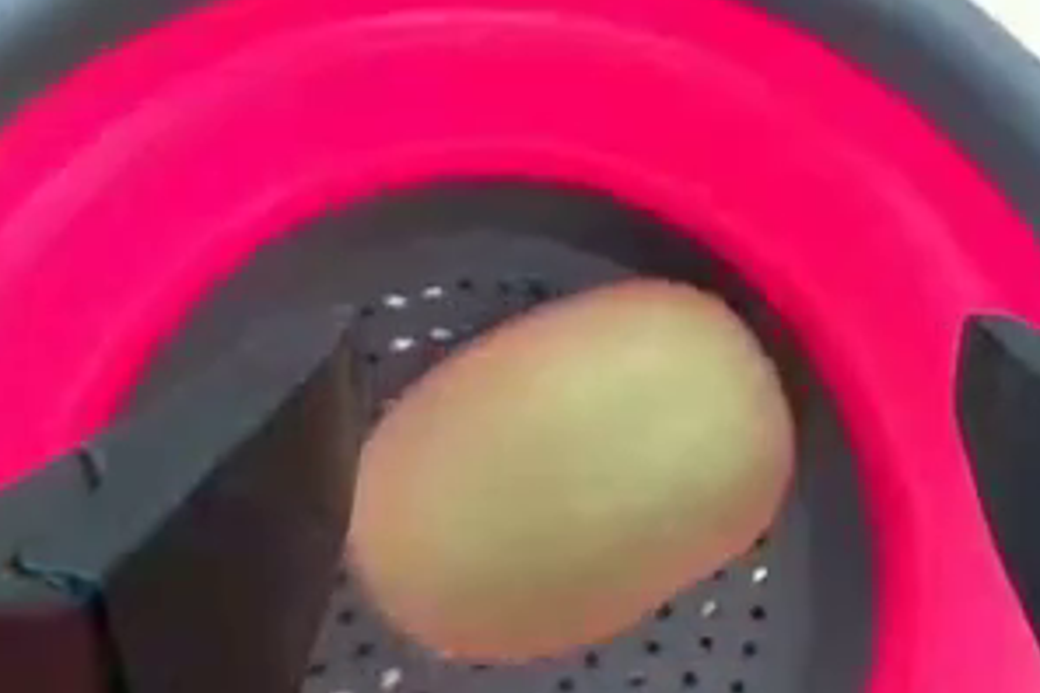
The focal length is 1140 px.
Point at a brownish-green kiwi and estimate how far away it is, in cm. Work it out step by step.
Pixel: (565, 467)
Edge pixels: (369, 603), (762, 347)
Size in pixels = √((762 - 369)² + (603 - 347)²) = 469 px
Physical size ≈ 7.1 cm
Distance = focal length × physical size / size in pixels = 1140 × 7.1 / 469 = 17.3 cm
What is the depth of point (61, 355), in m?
0.172
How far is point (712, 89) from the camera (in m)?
0.176
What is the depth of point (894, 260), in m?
0.177
